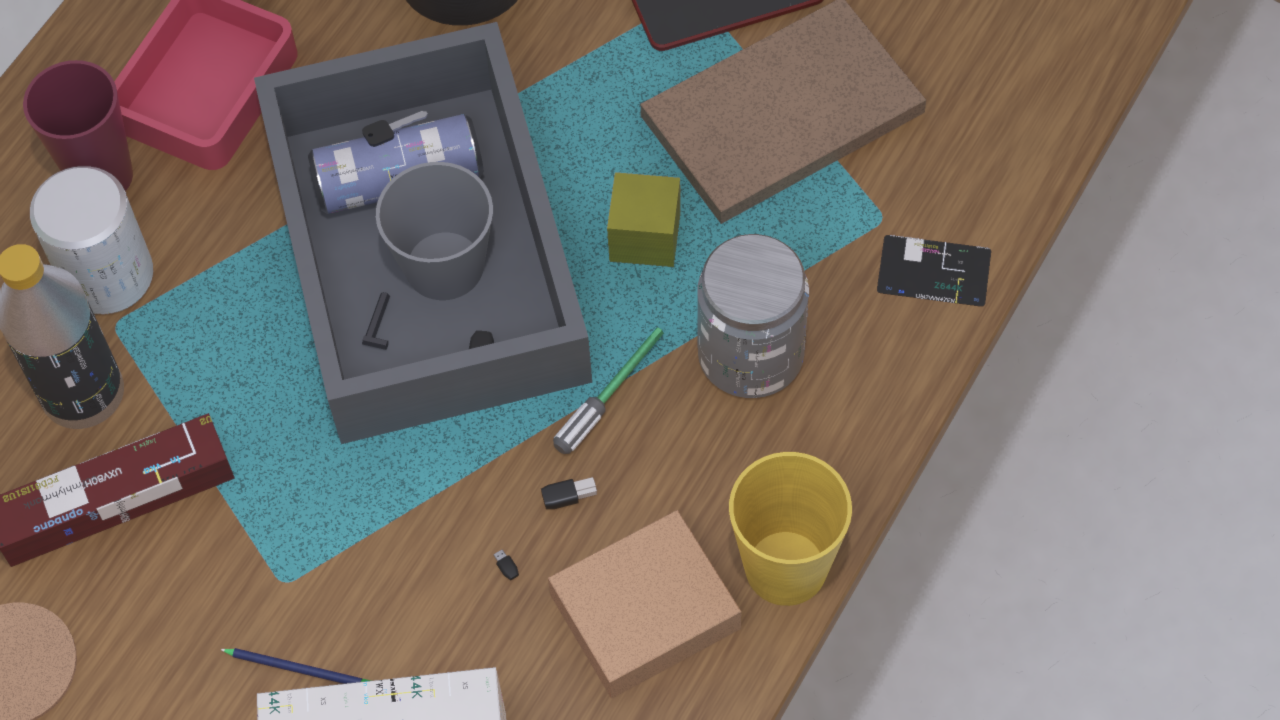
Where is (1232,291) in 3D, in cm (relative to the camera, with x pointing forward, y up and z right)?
(272.8, 7.6, 66.0)

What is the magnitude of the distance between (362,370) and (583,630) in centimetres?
29.3

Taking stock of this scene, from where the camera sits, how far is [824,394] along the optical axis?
189.8 centimetres

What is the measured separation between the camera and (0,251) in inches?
77.82

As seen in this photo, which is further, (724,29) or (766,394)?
(724,29)

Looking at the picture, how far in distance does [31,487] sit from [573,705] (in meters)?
0.439

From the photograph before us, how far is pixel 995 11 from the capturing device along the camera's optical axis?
206.3cm

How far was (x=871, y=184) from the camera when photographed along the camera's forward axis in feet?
6.517

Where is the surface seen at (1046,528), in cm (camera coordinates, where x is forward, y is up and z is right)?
(260.0, -17.9, 43.1)

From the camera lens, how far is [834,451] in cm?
187.5

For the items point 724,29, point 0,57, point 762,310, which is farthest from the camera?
point 0,57

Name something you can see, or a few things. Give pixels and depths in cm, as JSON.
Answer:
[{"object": "box", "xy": [644, 603], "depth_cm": 178.3}, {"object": "plug", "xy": [506, 565], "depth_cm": 183.1}]

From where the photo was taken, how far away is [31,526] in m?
1.821

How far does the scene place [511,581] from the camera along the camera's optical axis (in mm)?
1832

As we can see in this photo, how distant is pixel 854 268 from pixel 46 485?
648mm

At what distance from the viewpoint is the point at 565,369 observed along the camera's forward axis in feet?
6.159

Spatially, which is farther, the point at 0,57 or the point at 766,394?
the point at 0,57

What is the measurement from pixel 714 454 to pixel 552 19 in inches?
16.90
